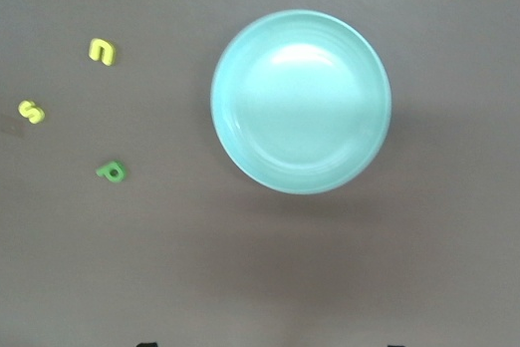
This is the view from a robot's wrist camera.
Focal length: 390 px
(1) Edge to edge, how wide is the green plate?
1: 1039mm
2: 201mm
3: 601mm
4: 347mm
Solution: 2
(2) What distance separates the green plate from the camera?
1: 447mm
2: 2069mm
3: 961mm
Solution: 1
